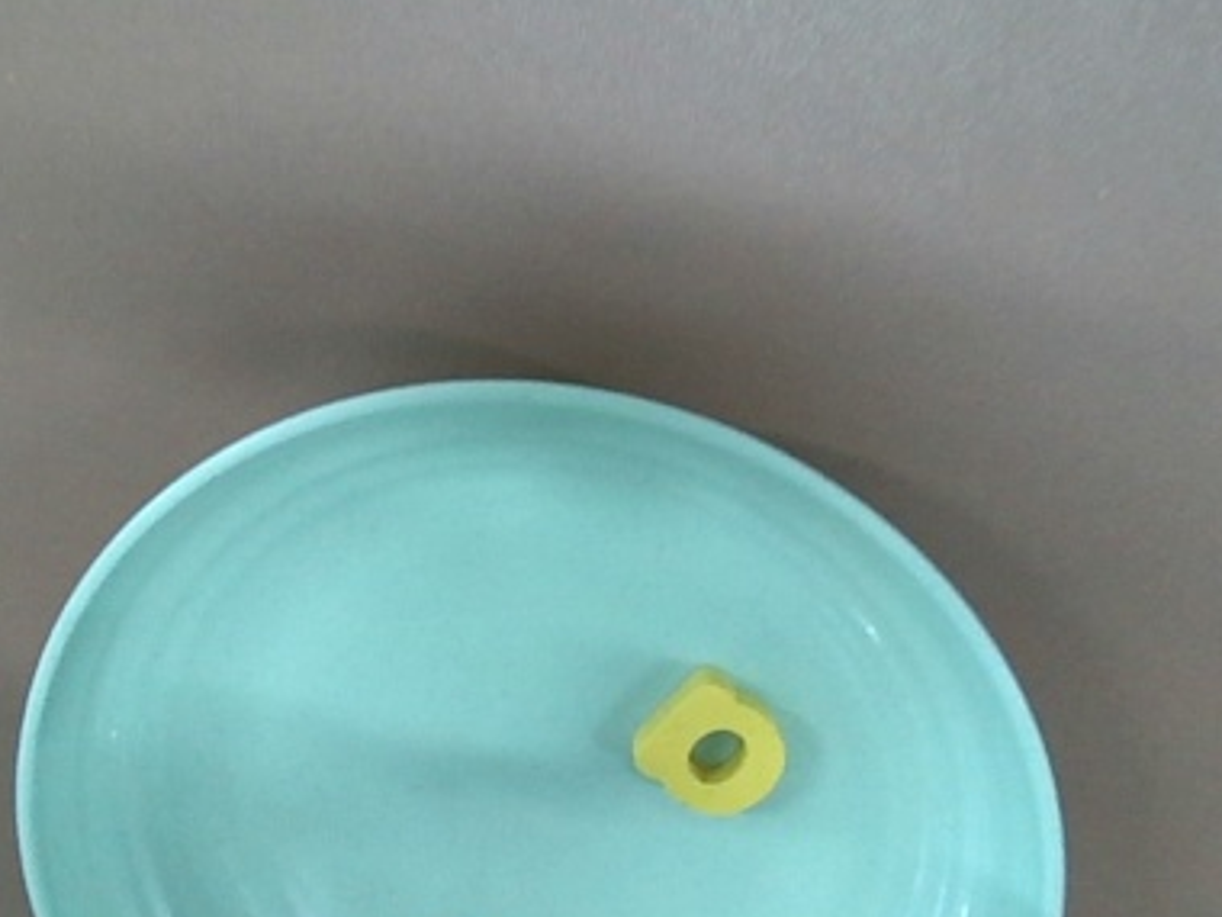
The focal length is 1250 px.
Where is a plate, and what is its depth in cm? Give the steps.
Position in the image: (342, 696)
Edge pixels: (27, 708), (1055, 808)
Apparent size = sqrt((1055 - 27)^2 + (808 - 708)^2) = 1033 px
True size: about 18.8 cm
Distance = focal length * true size / apparent size = 1250 * 18.8 / 1033 = 22.7 cm
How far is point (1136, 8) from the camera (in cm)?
19.5
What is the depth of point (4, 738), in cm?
27.1
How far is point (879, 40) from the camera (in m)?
0.201
